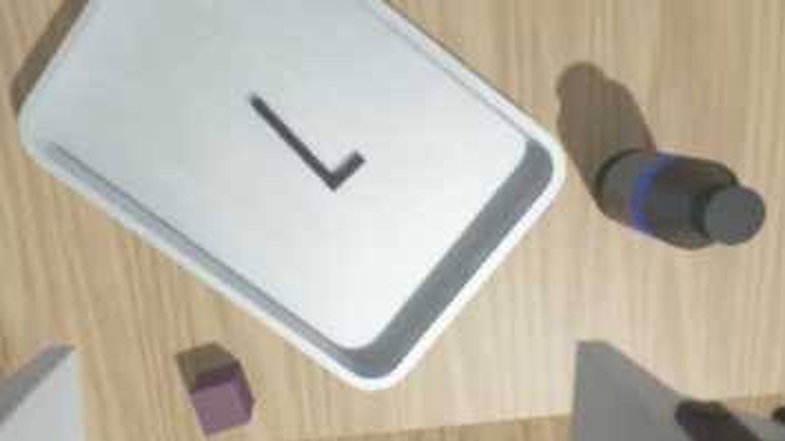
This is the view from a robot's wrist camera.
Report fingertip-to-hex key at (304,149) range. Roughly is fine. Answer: Approximately 0.29 metres.
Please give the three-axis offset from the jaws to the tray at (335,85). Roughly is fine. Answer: Right: 0.01 metres, then up: 0.07 metres, then forward: 0.29 metres.
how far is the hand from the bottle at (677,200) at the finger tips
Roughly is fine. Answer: Approximately 0.28 metres.
